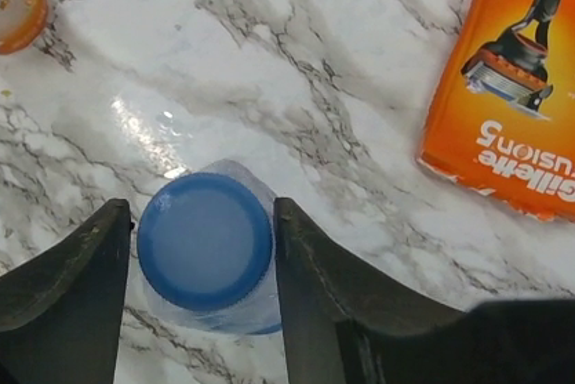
Input: In the image, which direction should the blue cap located at (206, 228) be nudged to increase its distance from the orange razor pack located at (524, 113), left or right?
Output: left
Input: After mirroring the image left-to-right, which would appear higher, the orange razor pack located at (524, 113) or the blue cap located at (206, 228)?
Output: the orange razor pack
Input: Suppose the orange razor pack located at (524, 113) leans over sideways onto the blue cap located at (206, 228). Which side of the orange razor pack located at (524, 113) should be propped, left or right, camera's view?
Output: left
Input: A gripper starting at the camera moves straight at a fixed speed. Which of the orange razor pack located at (524, 113) or the blue cap located at (206, 228) takes less time to reach?
Output: the blue cap
